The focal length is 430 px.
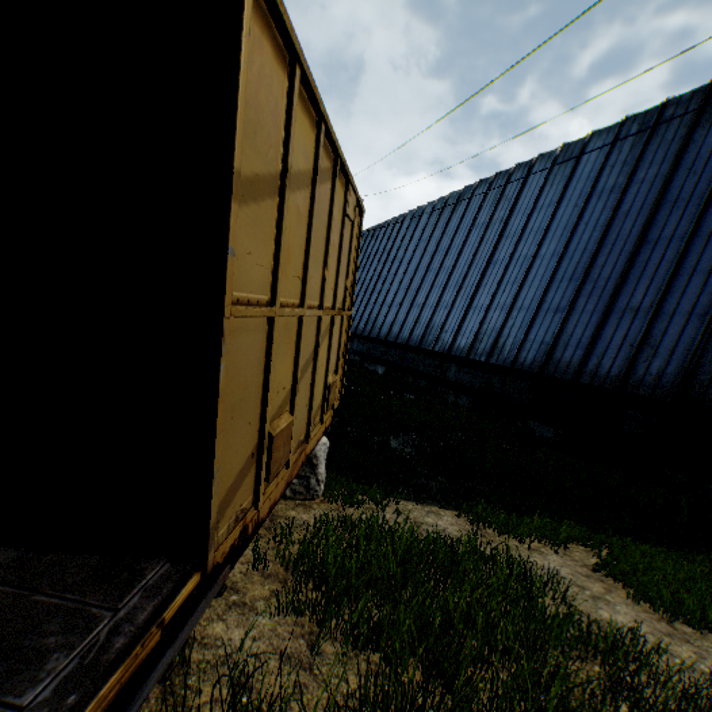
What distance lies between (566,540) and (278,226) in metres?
5.74

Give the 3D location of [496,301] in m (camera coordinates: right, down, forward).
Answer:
(5.83, -2.26, 18.60)

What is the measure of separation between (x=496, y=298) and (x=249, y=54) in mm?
17665

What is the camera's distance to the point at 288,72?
113 inches

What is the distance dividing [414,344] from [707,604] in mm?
18682

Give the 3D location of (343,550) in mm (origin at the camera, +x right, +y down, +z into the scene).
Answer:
(-141, 2029, 4404)

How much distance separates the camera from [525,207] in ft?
64.0

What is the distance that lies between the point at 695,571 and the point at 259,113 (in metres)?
7.39

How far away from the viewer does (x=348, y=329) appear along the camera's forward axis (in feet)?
23.8

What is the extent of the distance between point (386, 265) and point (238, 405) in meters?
30.3

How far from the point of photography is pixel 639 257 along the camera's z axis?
13.3 metres

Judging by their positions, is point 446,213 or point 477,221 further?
point 446,213

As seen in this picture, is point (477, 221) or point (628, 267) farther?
point (477, 221)

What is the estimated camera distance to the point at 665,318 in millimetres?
11789

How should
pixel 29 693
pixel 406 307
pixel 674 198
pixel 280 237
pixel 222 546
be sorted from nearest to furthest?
pixel 29 693 < pixel 222 546 < pixel 280 237 < pixel 674 198 < pixel 406 307

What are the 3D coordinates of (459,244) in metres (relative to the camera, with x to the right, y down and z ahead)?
(5.40, -5.84, 23.49)

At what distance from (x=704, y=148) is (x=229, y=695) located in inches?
662

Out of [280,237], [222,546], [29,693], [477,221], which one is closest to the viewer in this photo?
[29,693]

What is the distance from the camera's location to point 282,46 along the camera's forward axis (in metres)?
2.69

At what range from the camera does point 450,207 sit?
26367 millimetres

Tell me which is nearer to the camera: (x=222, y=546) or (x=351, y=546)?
(x=222, y=546)

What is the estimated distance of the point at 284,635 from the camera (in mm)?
3232

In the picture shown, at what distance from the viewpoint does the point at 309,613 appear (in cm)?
354
